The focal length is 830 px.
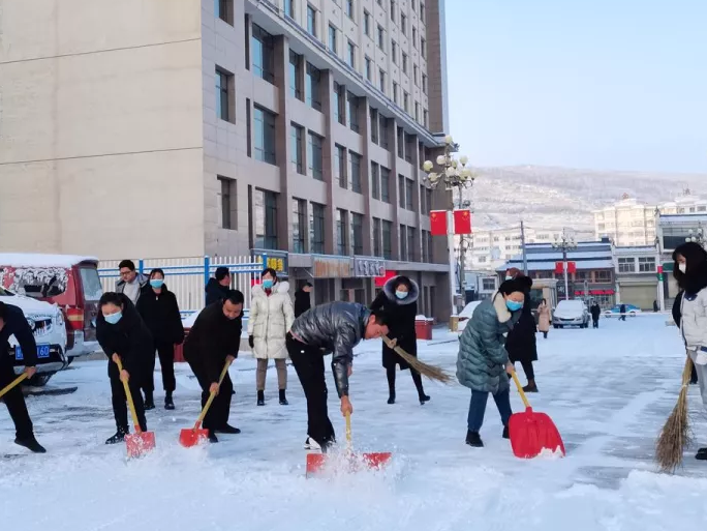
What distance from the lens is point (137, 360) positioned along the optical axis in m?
8.22

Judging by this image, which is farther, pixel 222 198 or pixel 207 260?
pixel 222 198

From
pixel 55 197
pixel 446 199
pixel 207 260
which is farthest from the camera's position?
pixel 446 199

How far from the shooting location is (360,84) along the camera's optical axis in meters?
39.3

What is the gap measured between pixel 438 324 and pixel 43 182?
101ft

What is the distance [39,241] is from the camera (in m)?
26.4

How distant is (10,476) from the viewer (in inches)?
259

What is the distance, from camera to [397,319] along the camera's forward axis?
36.8 feet

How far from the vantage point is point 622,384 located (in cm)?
1372

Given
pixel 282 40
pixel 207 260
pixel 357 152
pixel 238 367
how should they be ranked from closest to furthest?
1. pixel 238 367
2. pixel 207 260
3. pixel 282 40
4. pixel 357 152

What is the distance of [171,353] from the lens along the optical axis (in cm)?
1068

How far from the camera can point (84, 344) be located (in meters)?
13.7

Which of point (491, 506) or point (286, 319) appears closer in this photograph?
point (491, 506)

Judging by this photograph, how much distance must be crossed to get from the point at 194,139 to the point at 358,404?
15449 millimetres

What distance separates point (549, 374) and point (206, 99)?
14266mm

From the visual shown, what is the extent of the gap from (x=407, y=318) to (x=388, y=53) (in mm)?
37734

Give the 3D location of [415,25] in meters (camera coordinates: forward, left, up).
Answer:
(53.68, -3.98, 15.53)

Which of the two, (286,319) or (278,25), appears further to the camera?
(278,25)

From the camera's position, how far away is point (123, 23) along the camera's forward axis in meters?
25.8

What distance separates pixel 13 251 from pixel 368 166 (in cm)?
1923

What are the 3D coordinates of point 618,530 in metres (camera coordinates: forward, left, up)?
(5.13, -1.59, -1.59)

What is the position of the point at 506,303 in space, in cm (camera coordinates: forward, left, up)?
(791, -144, -36)

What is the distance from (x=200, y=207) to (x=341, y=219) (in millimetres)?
14321
